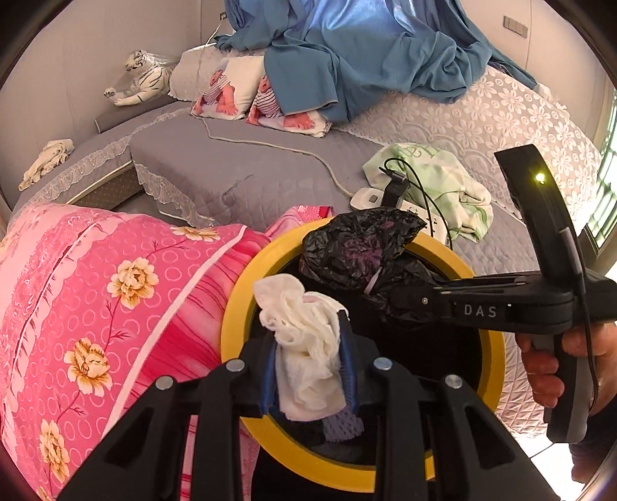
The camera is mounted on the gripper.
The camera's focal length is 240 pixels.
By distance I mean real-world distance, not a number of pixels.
Say how far the spot at column 364, row 379 is from the spot at column 414, row 205.
=> 17.0 in
Which has the lower depth value, the bag at pixel column 358, row 250 or the spot at column 501, row 323?
=> the spot at column 501, row 323
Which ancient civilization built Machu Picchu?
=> The Inca built Machu Picchu.
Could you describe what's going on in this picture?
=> A black gripper is holding a crumpled white piece of material over a round black container with a yellow rim, while a hand grips a black handheld device on the right. Bright pink floral fabric lies on the left. Behind it is a grey-covered sofa with cushions, a blue cloth and a pale green cloth on it.
What's the spatial distance between the bag at pixel column 358, row 250 and the spot at column 286, row 352?
=> 5.0 in
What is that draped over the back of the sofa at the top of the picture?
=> It is a large, rumpled blue cloth.
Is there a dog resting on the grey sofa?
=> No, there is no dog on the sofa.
Distance from the yellow-rimmed black bin at pixel column 240, row 308 to the crumpled white tissue at pixel column 304, row 342?
=> 3.9 in
